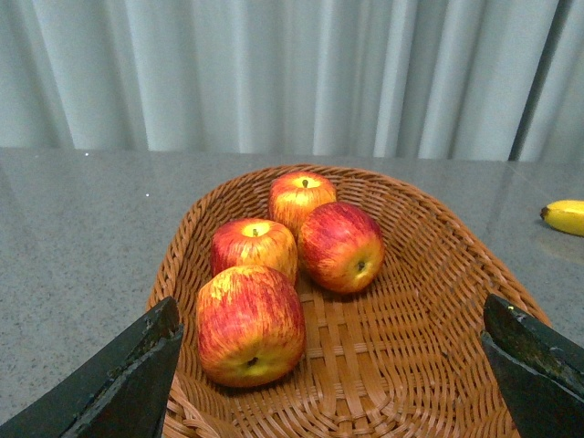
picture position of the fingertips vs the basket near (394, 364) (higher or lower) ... Higher.
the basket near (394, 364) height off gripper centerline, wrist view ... 14.0 cm down.
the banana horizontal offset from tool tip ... 30.5 cm right.
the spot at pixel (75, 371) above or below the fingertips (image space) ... Below.
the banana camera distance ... 41.8 cm.
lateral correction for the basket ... 6.3 cm right.
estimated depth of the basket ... 25.1 cm.
